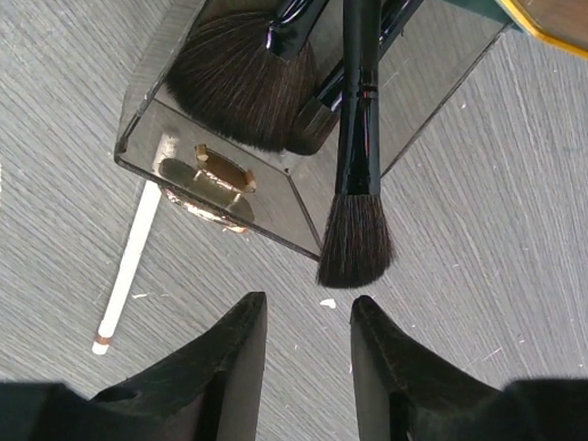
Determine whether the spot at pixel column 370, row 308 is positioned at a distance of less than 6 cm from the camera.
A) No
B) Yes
A
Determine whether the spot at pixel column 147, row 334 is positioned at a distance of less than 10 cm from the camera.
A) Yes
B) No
B
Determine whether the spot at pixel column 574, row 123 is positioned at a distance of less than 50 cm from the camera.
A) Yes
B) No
A
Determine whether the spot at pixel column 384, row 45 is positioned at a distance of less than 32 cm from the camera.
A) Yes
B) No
A
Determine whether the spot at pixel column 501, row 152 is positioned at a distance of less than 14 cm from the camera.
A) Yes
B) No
B
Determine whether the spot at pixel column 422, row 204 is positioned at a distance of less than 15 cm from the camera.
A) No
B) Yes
A
